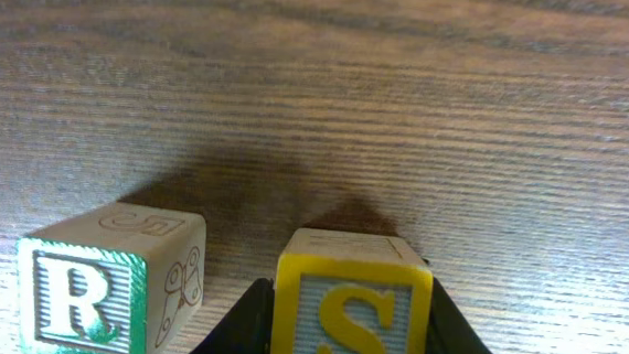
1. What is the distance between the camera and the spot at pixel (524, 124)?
Approx. 9 centimetres.
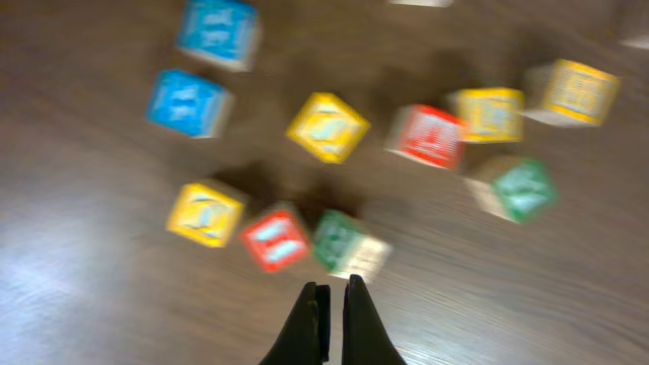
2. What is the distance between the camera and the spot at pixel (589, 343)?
Approx. 25 centimetres.
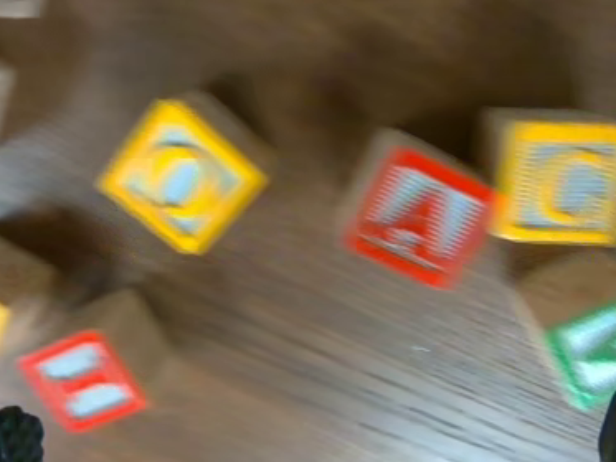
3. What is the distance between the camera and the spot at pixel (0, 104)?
Approx. 16 centimetres.
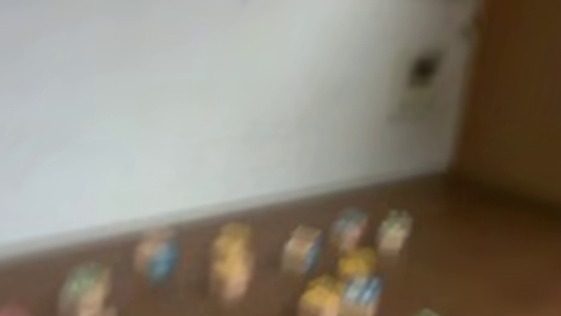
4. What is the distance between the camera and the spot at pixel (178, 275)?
Approx. 59 centimetres.
